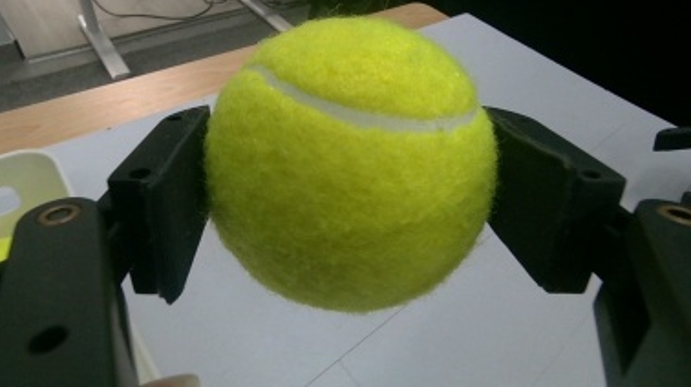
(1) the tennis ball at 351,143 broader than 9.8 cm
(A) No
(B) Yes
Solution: A
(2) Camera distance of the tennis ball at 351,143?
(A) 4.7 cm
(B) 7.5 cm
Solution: B
